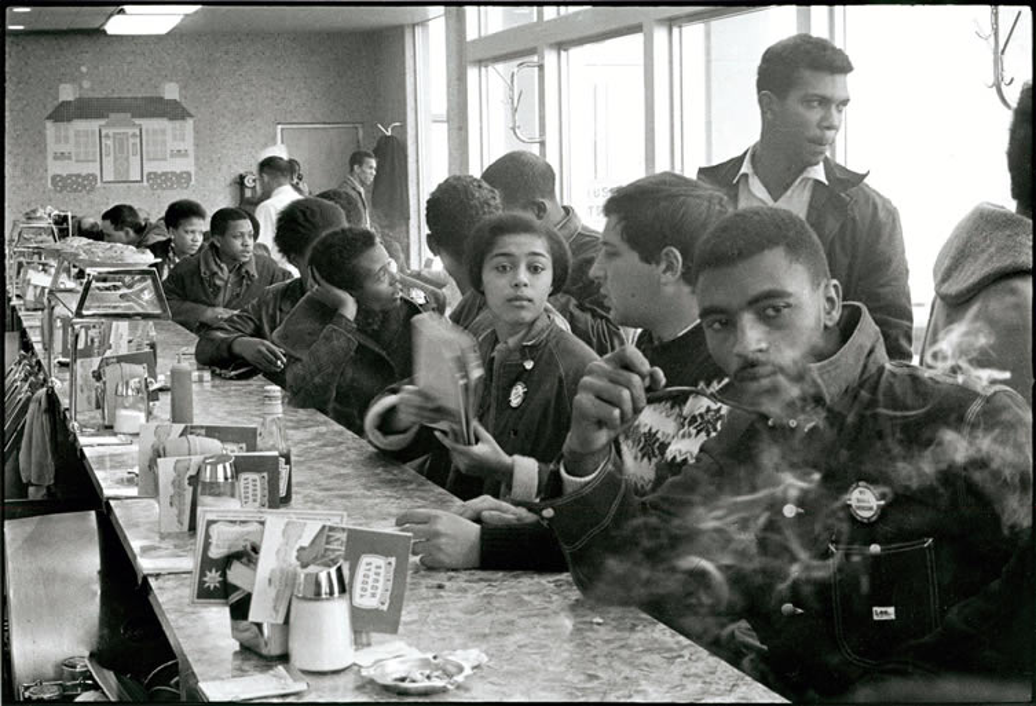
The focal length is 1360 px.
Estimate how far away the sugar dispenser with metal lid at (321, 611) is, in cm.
190.0
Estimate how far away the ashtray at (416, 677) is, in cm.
187.2
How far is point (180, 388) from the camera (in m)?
3.402
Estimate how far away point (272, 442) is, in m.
2.934
